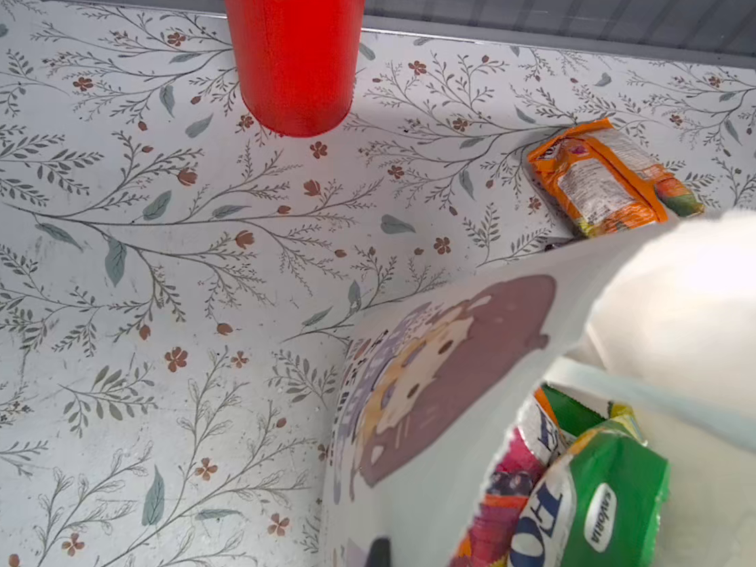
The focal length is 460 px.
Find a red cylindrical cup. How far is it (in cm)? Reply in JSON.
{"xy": [295, 2], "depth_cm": 30.9}
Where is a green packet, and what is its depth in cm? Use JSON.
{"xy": [590, 519], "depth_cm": 19.7}
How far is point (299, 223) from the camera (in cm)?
39.7
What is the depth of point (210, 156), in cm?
40.4
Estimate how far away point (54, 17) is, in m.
0.424
